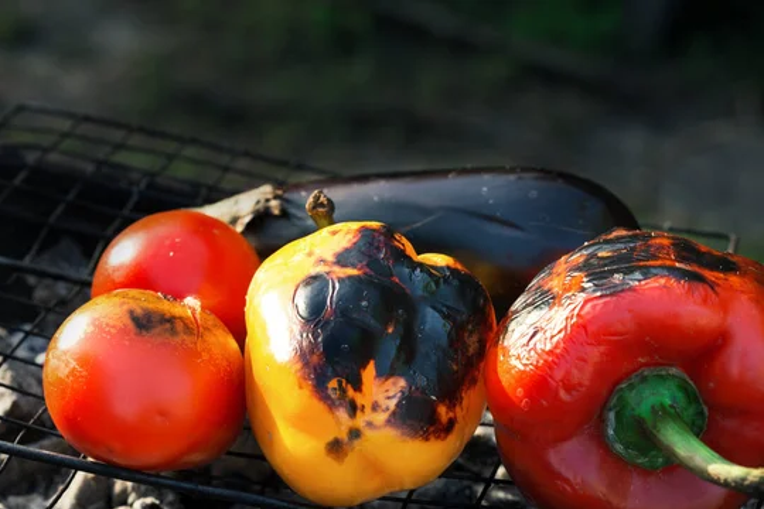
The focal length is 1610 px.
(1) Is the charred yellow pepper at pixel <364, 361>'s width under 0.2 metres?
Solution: yes
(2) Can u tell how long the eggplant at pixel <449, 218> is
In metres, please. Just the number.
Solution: 0.175
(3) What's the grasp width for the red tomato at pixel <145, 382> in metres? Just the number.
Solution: 0.067
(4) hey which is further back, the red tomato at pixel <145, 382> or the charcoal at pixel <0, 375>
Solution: charcoal
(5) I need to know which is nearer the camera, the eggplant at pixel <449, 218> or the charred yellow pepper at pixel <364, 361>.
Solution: charred yellow pepper
